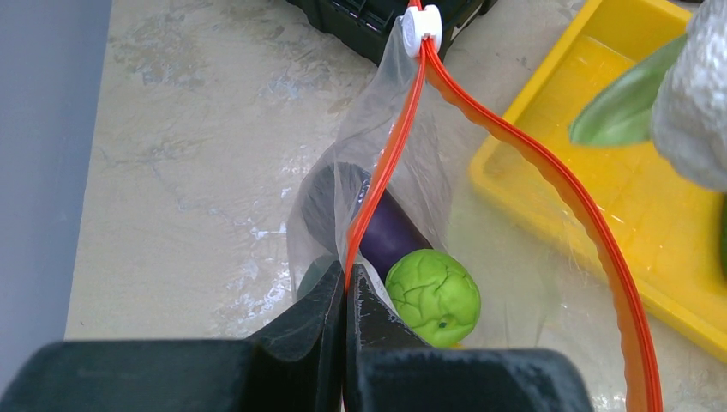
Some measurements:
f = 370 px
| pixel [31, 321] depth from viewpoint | 14.0 inches |
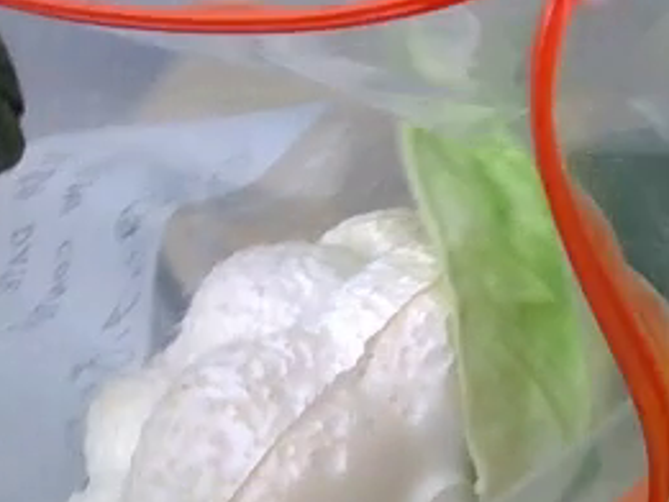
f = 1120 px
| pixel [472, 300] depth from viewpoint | 6.3 inches |
